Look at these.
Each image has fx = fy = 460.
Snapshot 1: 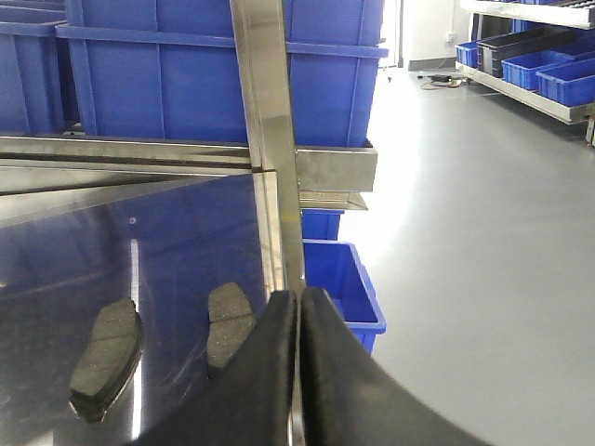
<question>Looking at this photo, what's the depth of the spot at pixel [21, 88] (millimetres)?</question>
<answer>653 millimetres</answer>
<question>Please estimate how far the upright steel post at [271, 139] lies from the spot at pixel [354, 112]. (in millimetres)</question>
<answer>170 millimetres</answer>
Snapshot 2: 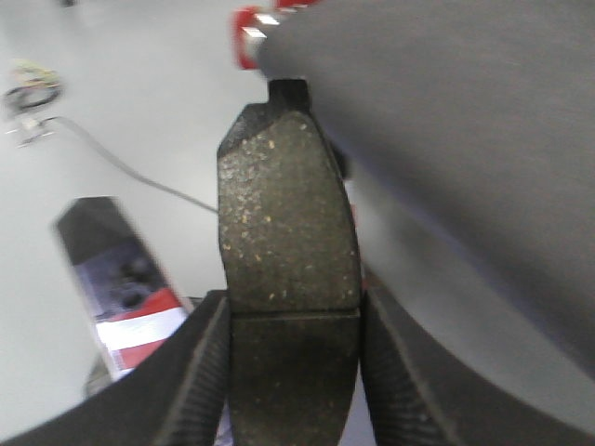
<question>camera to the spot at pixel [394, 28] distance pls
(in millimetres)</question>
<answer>602 millimetres</answer>
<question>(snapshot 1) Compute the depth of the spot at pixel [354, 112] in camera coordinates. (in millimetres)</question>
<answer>714 millimetres</answer>
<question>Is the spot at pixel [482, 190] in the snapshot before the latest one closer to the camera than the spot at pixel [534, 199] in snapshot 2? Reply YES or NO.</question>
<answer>NO</answer>
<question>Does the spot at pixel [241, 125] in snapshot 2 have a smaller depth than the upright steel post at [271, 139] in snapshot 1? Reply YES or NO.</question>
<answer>YES</answer>
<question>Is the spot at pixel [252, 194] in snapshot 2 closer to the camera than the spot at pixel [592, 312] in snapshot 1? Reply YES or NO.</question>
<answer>YES</answer>
